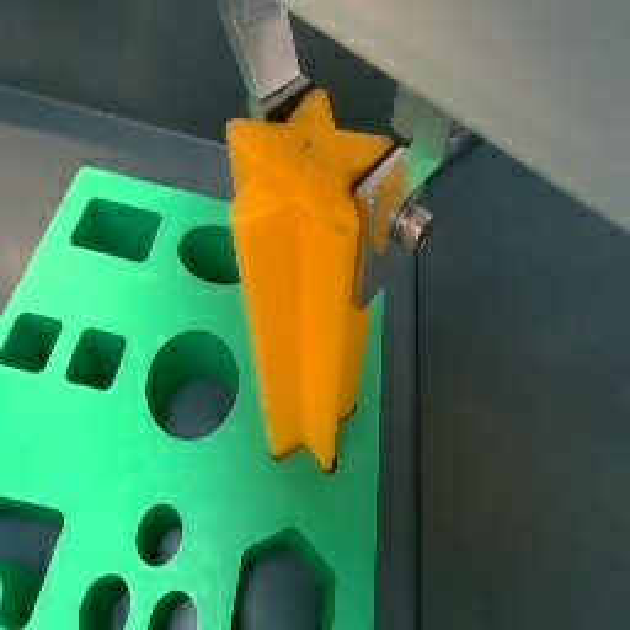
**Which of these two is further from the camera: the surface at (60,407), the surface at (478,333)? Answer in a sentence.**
Comparing the surface at (478,333) and the surface at (60,407), the more distant object is the surface at (478,333).

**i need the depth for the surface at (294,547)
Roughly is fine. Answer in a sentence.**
The depth at the surface at (294,547) is 211 mm.

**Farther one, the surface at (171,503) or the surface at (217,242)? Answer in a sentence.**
Of the surface at (171,503) and the surface at (217,242), the more remote from the camera is the surface at (217,242).

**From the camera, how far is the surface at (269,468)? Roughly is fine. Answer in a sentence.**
Measured from the camera, the surface at (269,468) is 208 mm away.

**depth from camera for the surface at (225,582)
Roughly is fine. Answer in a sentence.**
The surface at (225,582) has a depth from the camera of 183 mm.

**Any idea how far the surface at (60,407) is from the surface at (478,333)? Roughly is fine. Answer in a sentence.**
A string stretched from the surface at (60,407) to the surface at (478,333) would measure 266 mm.

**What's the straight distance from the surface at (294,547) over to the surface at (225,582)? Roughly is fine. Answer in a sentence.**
The vector from the surface at (294,547) to the surface at (225,582) has a length of 42 mm.

